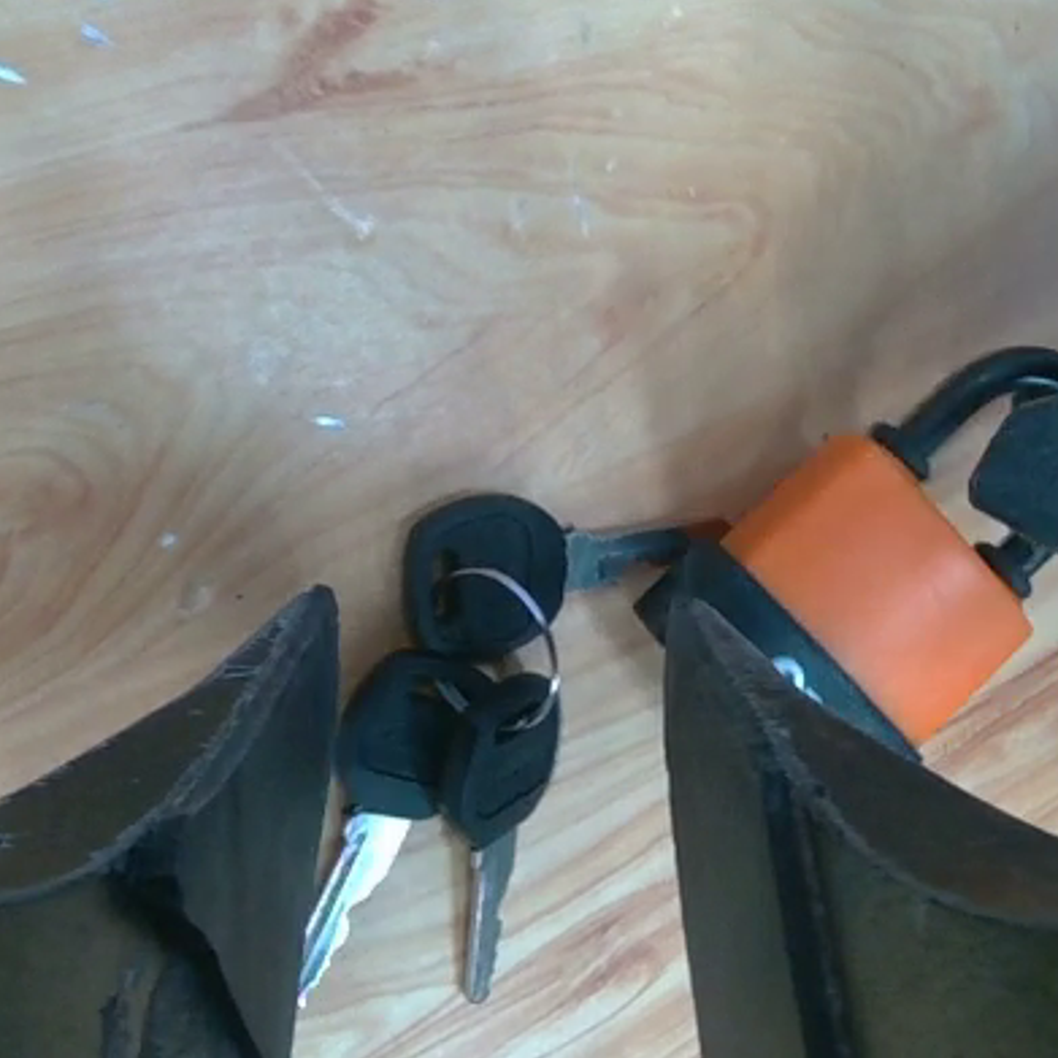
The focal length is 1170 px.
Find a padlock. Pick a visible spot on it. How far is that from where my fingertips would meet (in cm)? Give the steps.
Where the fingertips would meet: at (502, 627), depth ≈ 14.9 cm
Padlock: at (848, 580), depth ≈ 16.3 cm
Forward = object depth - fingertip depth = 16.3 - 14.9 = 1.4 cm
Right of the fingertips ≈ 4.8 cm
Down from the fingertips ≈ -0.5 cm
Total distance = √(forward² + right² + down²) = √(1.4² + 4.8² + (-0.5)²) = 5.0 cm
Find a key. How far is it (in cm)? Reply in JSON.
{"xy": [393, 742], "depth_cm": 15.8}
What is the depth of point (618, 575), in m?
0.174
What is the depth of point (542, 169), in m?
0.158
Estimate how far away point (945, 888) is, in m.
0.066
